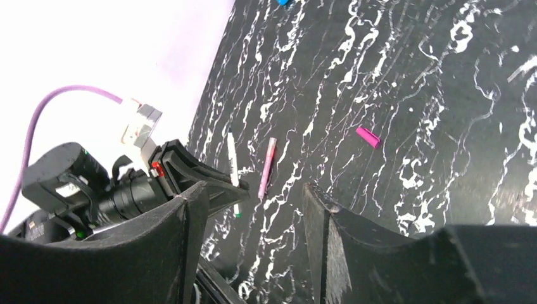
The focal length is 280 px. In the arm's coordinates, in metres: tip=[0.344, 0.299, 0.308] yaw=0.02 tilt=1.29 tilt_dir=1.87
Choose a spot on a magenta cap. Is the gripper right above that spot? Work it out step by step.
Magenta cap: pixel (373, 140)
Where the gripper would land: (417, 216)
Offset right in the image: about -0.038 m
Offset up in the image: about 0.110 m
Image right, in the arm's axes = (cos(yaw), sin(yaw)) = (cos(0.02), sin(0.02)) = (1.000, 0.020)
Image up, in the arm's axes = (-sin(yaw), cos(yaw)) = (-0.020, 1.000)
Move = offset right * image right + offset up * image up = -0.038 * (1.000, 0.020) + 0.110 * (-0.020, 1.000) = (-0.040, 0.109) m
Target = tip + move = (0.344, 0.299) + (-0.040, 0.109) = (0.304, 0.408) m
Distance to move = sqrt((-0.040)^2 + 0.109^2) = 0.116 m
Lined up (within 0.02 m)? 0.116 >= 0.02, so no
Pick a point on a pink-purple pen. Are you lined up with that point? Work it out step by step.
Pink-purple pen: pixel (271, 149)
Where the gripper would land: (417, 216)
Offset right in the image: about -0.236 m
Offset up in the image: about 0.142 m
Image right, in the arm's axes = (cos(yaw), sin(yaw)) = (cos(0.02), sin(0.02)) = (1.000, 0.020)
Image up, in the arm's axes = (-sin(yaw), cos(yaw)) = (-0.020, 1.000)
Move = offset right * image right + offset up * image up = -0.236 * (1.000, 0.020) + 0.142 * (-0.020, 1.000) = (-0.239, 0.137) m
Target = tip + move = (0.344, 0.299) + (-0.239, 0.137) = (0.105, 0.436) m
Distance to move = sqrt((-0.239)^2 + 0.137^2) = 0.275 m
Lined up (within 0.02 m)? 0.275 >= 0.02, so no
